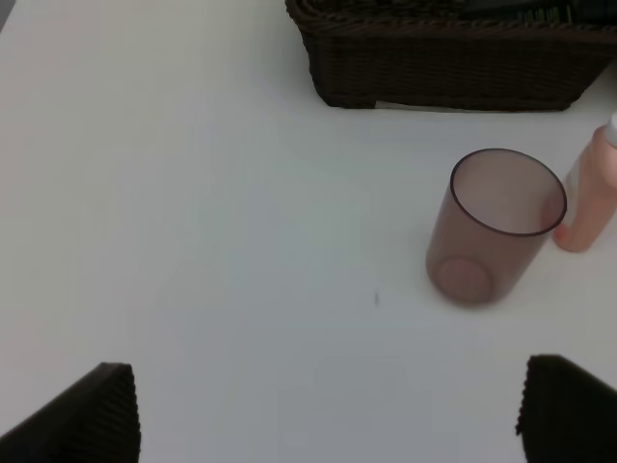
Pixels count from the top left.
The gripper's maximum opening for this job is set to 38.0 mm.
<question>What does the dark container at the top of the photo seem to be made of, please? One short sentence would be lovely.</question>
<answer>It seems to be made of woven wicker or a similar woven material.</answer>
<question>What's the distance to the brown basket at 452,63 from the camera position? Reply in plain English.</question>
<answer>From the look of it, the brown basket at 452,63 is 49.8 centimetres from the camera.</answer>
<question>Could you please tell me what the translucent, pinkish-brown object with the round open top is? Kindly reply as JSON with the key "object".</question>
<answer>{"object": "cup"}</answer>
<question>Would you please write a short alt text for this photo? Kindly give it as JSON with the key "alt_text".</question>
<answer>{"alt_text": "A gripper's view of a white tabletop with a few items on its far and right-hand sides"}</answer>
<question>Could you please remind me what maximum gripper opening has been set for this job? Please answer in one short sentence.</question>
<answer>The maximum gripper opening is set to 38.0 mm.</answer>
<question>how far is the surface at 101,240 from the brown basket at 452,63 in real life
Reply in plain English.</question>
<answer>A straight line from the brown basket at 452,63 to the surface at 101,240 would be 32.2 centimetres long.</answer>
